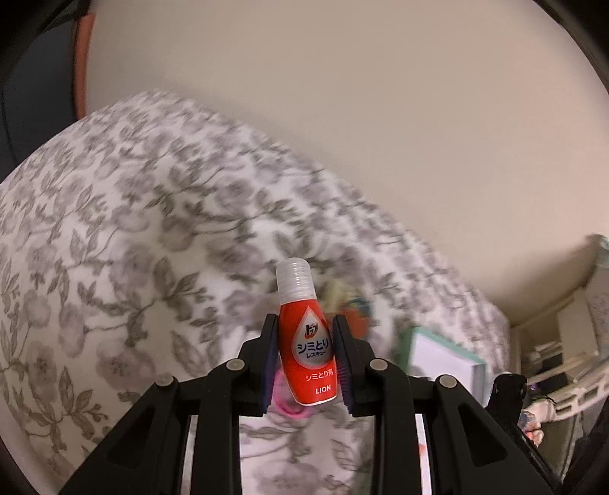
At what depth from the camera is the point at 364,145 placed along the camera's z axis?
0.411 m

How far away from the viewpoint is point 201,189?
325 millimetres

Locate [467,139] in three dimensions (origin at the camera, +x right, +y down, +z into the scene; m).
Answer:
(0.303, -0.227, 0.309)

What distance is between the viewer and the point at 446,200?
407mm

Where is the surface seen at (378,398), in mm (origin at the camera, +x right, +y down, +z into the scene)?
(25, 45, 64)

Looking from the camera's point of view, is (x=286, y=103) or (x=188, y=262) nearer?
(x=188, y=262)

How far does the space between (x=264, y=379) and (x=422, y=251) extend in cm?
46.3

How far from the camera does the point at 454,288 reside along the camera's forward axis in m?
0.439

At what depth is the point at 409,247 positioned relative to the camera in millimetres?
438

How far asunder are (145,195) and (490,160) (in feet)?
1.976

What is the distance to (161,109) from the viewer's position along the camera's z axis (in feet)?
1.310

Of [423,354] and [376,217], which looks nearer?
[423,354]

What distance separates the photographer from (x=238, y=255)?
295 millimetres

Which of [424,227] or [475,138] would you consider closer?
[475,138]

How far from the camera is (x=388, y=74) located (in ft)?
0.981

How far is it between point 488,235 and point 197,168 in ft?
1.984

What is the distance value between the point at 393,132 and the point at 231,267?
37.3cm
